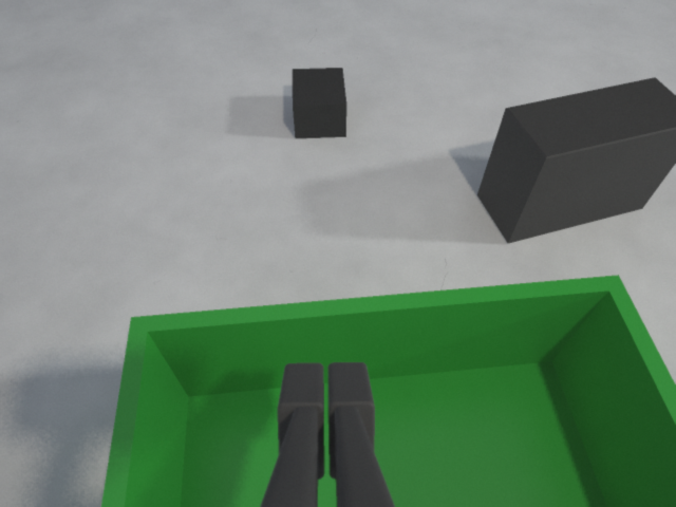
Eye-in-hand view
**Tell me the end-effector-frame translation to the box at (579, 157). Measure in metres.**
right 0.133 m, up 0.059 m and forward 0.143 m

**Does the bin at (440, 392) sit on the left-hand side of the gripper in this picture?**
no

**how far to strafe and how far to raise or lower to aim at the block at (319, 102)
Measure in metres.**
left 0.003 m and up 0.095 m

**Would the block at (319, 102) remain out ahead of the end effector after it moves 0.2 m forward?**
yes

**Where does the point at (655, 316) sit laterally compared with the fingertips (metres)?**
right 0.184 m

